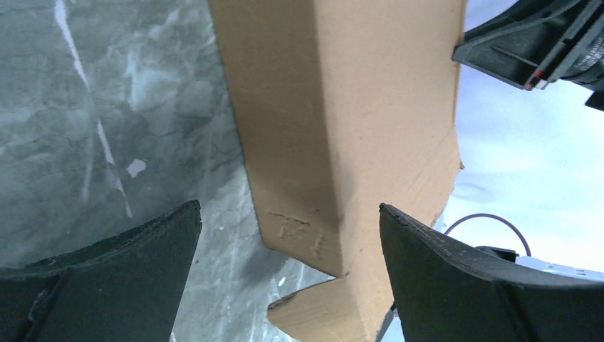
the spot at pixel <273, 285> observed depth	0.222 metres
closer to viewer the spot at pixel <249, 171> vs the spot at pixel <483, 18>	the spot at pixel <249, 171>
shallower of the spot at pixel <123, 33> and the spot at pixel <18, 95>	the spot at pixel <18, 95>
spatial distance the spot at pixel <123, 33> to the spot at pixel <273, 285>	0.178 metres
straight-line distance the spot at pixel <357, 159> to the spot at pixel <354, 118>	0.022 metres
